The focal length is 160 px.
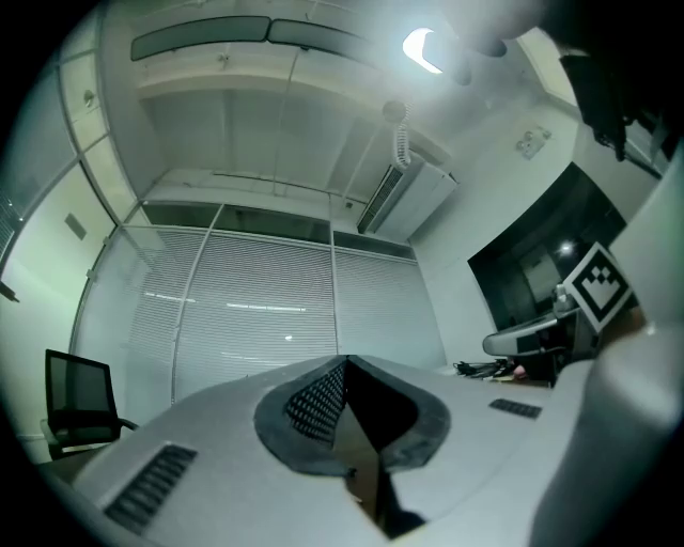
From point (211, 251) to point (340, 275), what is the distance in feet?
4.203

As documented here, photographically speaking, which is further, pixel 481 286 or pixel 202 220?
pixel 202 220

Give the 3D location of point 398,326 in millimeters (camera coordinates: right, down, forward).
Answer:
(553, 544, 1595)

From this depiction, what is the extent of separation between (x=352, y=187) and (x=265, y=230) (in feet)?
4.797

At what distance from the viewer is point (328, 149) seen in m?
1.733

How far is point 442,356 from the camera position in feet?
5.269

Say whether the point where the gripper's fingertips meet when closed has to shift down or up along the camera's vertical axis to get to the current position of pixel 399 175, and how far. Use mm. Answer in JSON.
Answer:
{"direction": "up", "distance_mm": 1060}

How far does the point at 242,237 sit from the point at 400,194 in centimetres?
175.1

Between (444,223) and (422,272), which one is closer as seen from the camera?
(444,223)

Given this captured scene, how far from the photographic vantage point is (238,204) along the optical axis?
1565 mm

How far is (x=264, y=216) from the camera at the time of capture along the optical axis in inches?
65.81

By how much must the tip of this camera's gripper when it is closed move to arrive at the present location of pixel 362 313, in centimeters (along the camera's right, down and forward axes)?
(16.4, 32.6, 141.8)

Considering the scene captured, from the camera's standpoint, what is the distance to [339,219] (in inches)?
81.94

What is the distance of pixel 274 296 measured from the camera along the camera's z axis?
1.295m

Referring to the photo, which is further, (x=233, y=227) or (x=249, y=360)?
(x=233, y=227)

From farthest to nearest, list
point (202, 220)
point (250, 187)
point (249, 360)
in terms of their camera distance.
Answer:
point (250, 187) > point (202, 220) > point (249, 360)

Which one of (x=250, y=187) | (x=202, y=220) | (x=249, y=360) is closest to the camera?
(x=249, y=360)

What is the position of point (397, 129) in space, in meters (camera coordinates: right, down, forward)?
(0.433, -1.210, 1.044)

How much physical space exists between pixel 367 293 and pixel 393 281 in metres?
0.428

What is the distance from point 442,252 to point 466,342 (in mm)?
1105

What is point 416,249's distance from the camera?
2322mm

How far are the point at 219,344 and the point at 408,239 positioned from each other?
2.687m

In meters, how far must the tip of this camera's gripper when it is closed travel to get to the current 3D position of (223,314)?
1.369

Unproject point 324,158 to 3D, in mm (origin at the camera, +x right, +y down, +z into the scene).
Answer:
(-272, -1529, 1852)

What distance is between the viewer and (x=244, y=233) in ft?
4.708

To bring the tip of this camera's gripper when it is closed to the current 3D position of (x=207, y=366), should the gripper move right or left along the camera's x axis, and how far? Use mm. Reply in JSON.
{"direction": "left", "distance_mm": 978}

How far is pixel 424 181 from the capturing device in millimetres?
1477
